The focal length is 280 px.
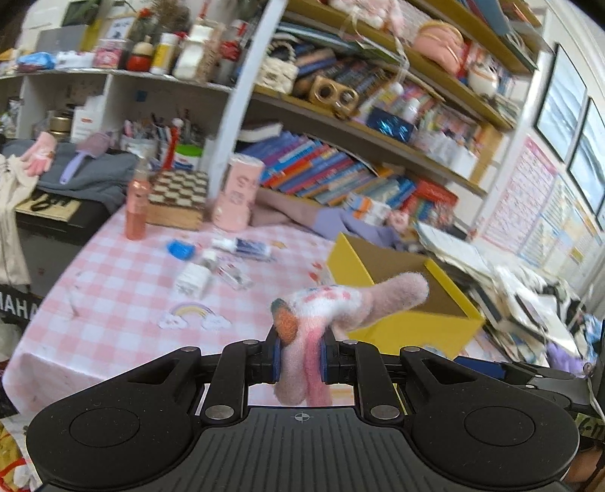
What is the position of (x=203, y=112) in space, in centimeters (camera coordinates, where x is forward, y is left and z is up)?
(85.6, 35.4, 52.6)

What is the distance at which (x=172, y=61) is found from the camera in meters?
0.581

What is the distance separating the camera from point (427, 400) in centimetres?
6.4

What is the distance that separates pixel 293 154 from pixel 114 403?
0.853 m

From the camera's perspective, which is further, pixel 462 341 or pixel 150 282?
pixel 462 341

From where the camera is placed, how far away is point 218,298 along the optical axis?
434 mm

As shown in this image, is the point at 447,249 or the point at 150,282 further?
the point at 447,249

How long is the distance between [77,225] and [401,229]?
0.918 m

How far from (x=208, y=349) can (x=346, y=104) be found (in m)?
0.713

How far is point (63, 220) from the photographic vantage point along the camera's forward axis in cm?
40.9

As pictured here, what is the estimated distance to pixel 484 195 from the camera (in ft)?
3.054

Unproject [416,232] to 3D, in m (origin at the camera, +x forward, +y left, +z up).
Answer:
(0.950, -0.403, 0.103)

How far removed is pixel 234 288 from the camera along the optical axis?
470 millimetres

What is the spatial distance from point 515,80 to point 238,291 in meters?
1.312

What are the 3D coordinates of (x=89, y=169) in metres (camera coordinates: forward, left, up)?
(0.506, 0.511, 0.219)

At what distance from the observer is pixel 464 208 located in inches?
43.65

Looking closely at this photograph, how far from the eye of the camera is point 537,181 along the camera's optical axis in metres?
1.293

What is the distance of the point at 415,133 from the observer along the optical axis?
2.770ft

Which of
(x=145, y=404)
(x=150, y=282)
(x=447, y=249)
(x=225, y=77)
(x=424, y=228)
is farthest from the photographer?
(x=424, y=228)

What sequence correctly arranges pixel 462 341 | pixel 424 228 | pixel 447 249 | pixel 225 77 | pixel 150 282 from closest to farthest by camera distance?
pixel 150 282 < pixel 462 341 < pixel 225 77 < pixel 447 249 < pixel 424 228

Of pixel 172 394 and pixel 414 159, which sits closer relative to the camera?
pixel 172 394

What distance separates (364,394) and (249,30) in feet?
2.873

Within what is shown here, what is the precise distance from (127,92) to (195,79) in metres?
0.378
